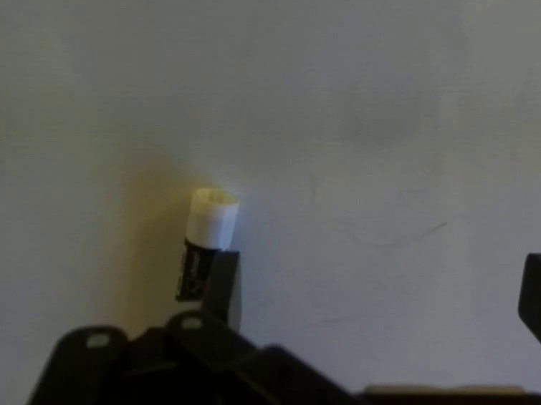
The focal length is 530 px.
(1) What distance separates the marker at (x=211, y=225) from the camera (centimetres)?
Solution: 20.7 cm.
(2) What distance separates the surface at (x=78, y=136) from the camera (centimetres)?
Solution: 20.1 cm.
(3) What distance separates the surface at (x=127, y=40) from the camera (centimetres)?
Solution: 18.9 cm.
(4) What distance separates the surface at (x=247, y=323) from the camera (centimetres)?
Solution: 24.2 cm.
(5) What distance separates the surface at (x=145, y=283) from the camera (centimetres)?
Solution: 22.9 cm.
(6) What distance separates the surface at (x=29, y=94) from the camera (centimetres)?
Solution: 19.3 cm.
